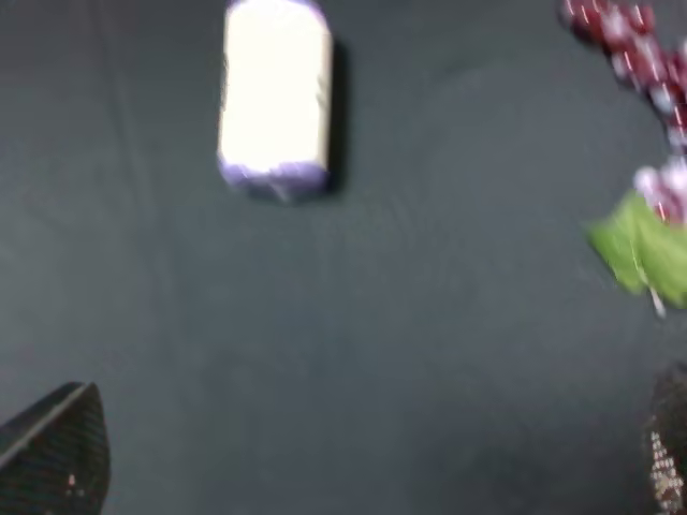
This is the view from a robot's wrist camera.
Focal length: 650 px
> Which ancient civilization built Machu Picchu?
Machu Picchu was built by the Inca in the 15th century.
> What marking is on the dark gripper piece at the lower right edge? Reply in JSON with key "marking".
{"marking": "small pale dots or speckles"}
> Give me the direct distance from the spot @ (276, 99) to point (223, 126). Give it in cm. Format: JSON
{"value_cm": 7.4}
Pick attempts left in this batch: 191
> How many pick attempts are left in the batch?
191 pick attempts
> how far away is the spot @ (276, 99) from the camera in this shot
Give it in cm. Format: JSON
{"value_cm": 39.9}
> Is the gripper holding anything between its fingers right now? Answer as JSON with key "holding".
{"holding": "no"}
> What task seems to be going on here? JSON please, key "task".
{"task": "gripper held open over a dark surface with a few items on it, possibly about to pick one up"}
